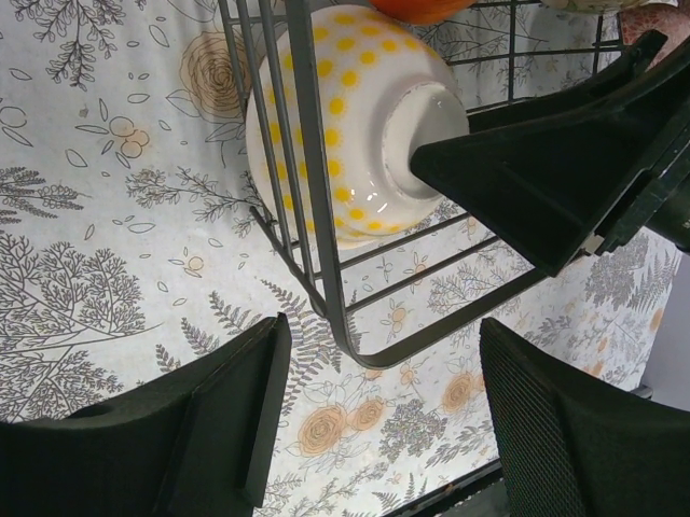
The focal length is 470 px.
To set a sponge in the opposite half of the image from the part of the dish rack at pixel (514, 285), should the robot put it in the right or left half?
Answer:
left
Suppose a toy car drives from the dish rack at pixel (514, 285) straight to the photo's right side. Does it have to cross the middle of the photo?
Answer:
no
